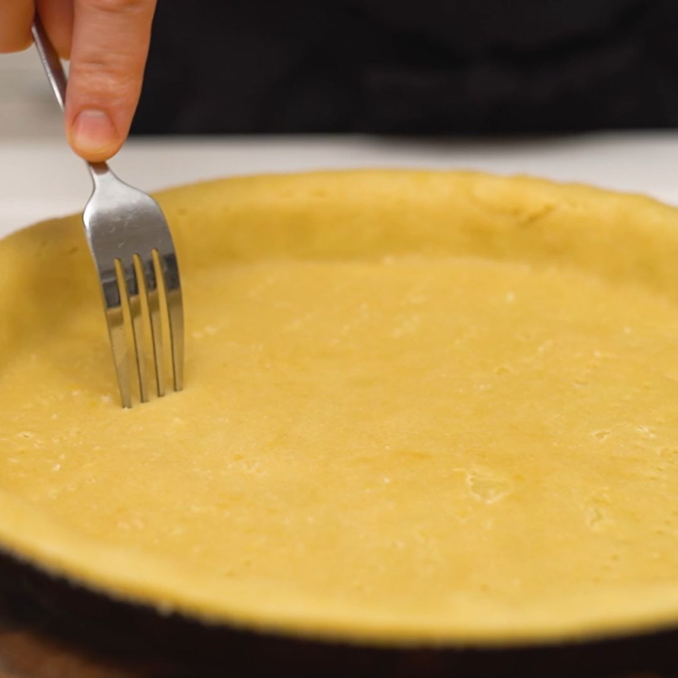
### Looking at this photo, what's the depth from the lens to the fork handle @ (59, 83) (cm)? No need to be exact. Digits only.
43

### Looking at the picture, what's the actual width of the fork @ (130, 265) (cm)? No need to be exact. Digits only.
2

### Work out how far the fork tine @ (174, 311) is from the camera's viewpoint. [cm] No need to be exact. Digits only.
42

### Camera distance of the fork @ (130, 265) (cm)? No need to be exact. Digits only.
41

